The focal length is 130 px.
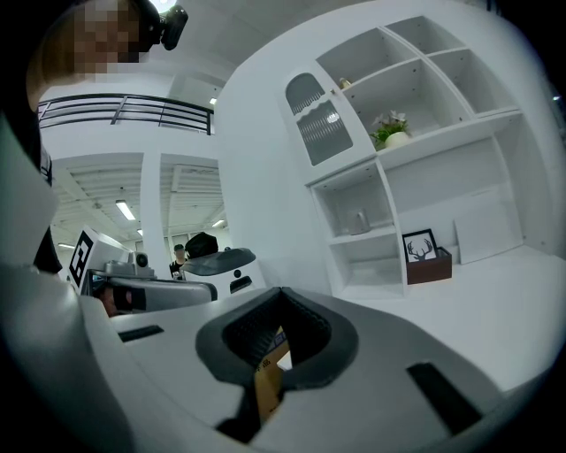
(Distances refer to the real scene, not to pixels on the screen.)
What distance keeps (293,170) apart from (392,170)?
1.958 feet

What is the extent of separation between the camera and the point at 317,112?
1.514ft

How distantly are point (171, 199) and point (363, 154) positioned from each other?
353.9cm

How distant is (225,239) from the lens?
184.86 inches

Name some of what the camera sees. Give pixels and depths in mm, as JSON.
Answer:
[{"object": "cup", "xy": [360, 221], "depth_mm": 460}]

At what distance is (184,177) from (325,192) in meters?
2.536

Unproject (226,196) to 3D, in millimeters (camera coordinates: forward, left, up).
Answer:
(1604, 735, 348)

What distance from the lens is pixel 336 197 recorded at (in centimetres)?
70.4

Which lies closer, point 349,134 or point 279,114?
point 349,134

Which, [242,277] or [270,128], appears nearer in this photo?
[242,277]

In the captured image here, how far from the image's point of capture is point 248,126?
3.881 feet

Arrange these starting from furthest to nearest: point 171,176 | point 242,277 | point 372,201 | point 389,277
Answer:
point 171,176 > point 242,277 > point 372,201 > point 389,277

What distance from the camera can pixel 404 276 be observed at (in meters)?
0.345

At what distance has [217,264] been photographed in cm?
74.6

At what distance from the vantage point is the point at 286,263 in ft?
3.363

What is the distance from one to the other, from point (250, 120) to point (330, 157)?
1184 mm

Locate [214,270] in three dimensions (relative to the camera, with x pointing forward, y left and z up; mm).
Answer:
(717, 416, -274)

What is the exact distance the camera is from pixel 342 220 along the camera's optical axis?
2.287 ft
